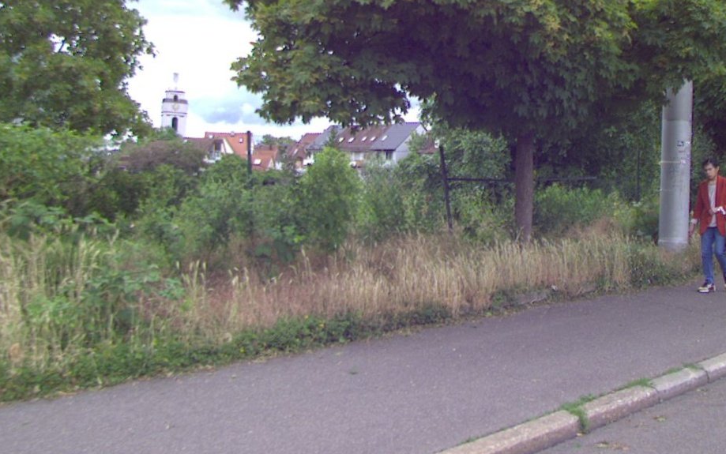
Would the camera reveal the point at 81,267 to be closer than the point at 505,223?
Yes

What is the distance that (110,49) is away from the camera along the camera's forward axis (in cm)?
1341

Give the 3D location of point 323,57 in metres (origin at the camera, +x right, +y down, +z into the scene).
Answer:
(-0.33, -1.36, 6.46)

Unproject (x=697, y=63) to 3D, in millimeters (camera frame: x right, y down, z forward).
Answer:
(3485, -1636, 7896)

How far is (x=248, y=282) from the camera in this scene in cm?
696

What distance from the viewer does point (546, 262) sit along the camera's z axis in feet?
28.2

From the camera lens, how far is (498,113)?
8430 mm

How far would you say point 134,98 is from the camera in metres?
14.1

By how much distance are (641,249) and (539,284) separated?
6.93 ft

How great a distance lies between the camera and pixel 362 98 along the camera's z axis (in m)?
6.85

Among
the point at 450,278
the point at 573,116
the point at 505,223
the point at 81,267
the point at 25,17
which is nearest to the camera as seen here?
the point at 81,267

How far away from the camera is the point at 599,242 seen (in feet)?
31.3

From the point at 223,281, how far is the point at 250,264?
0.51 metres

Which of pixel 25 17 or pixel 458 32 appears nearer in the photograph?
pixel 458 32

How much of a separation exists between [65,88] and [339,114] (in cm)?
634

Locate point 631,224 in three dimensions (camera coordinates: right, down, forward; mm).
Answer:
(4037, -32, 11598)

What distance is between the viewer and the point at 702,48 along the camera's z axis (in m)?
7.84

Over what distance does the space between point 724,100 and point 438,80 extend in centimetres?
738

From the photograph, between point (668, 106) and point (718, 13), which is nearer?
point (718, 13)

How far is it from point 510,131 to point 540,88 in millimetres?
2065

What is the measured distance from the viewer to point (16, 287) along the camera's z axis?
226 inches

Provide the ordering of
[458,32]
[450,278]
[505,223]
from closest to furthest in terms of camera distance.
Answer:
[458,32] → [450,278] → [505,223]

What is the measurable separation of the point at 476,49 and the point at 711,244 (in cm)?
411
